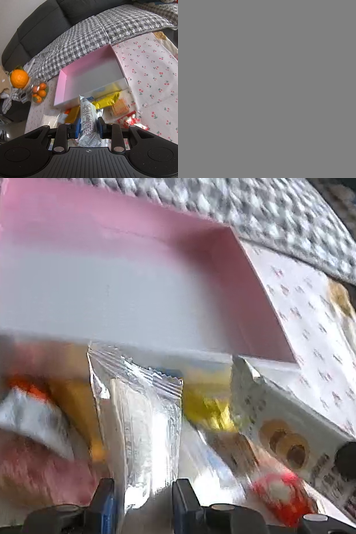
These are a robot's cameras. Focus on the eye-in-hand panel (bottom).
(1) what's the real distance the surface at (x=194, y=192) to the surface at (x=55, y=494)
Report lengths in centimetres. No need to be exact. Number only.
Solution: 37
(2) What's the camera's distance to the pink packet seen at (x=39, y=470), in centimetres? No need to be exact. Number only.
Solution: 22
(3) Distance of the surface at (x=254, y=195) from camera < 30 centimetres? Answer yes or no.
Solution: no
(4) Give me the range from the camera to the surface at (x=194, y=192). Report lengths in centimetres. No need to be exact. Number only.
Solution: 46
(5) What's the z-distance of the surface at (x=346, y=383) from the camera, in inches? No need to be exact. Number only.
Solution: 18
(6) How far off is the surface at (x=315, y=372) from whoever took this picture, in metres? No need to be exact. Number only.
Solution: 0.44
